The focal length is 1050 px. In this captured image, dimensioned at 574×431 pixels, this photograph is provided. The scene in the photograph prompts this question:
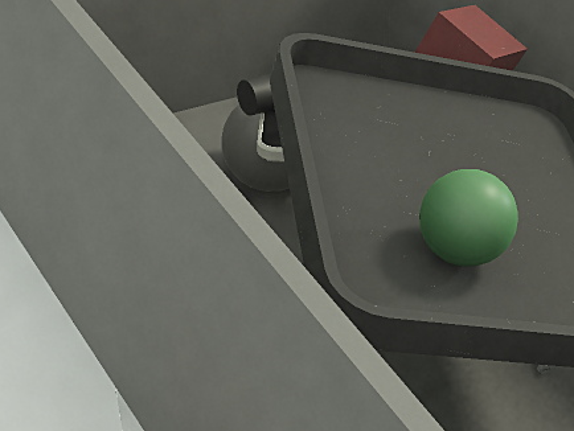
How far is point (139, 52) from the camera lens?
614 mm

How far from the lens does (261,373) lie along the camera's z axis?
36.5 cm

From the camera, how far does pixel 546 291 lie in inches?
17.13

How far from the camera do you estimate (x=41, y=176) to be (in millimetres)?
503

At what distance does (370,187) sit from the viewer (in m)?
0.456

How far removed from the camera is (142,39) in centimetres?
60.9

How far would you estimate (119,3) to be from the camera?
584 millimetres

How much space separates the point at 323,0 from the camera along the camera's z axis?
671 millimetres

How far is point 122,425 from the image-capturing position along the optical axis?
1.596ft
